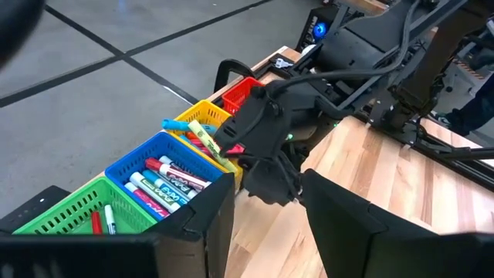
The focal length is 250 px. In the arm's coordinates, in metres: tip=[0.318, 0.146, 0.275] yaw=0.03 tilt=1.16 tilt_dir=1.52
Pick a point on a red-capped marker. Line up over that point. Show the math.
Red-capped marker: pixel (155, 165)
Spot straight below the gripper: below the image
Offset right in the image: about -0.118 m
Offset up in the image: about 0.193 m
Image right, in the arm's axes = (cos(yaw), sin(yaw)) = (cos(0.03), sin(0.03)) = (1.000, 0.030)
Image up, in the arm's axes = (-sin(yaw), cos(yaw)) = (-0.030, 1.000)
Move = offset right * image right + offset up * image up = -0.118 * (1.000, 0.030) + 0.193 * (-0.030, 1.000) = (-0.124, 0.189) m
New position = tip + move = (0.318, 0.146) + (-0.124, 0.189) = (0.194, 0.335) m
Length of the move = sqrt((-0.124)^2 + 0.189^2) = 0.226 m
Lined up to begin with (within 0.02 m)? 0.226 >= 0.02, so no
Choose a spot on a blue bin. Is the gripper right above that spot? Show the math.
Blue bin: pixel (162, 145)
Spot straight below the gripper: below the image
Offset right in the image: about -0.116 m
Offset up in the image: about 0.233 m
Image right, in the arm's axes = (cos(yaw), sin(yaw)) = (cos(0.03), sin(0.03)) = (1.000, 0.030)
Image up, in the arm's axes = (-sin(yaw), cos(yaw)) = (-0.030, 1.000)
Move = offset right * image right + offset up * image up = -0.116 * (1.000, 0.030) + 0.233 * (-0.030, 1.000) = (-0.123, 0.230) m
New position = tip + move = (0.318, 0.146) + (-0.123, 0.230) = (0.195, 0.376) m
Length of the move = sqrt((-0.123)^2 + 0.230^2) = 0.261 m
Lined up (within 0.02 m)? 0.261 >= 0.02, so no
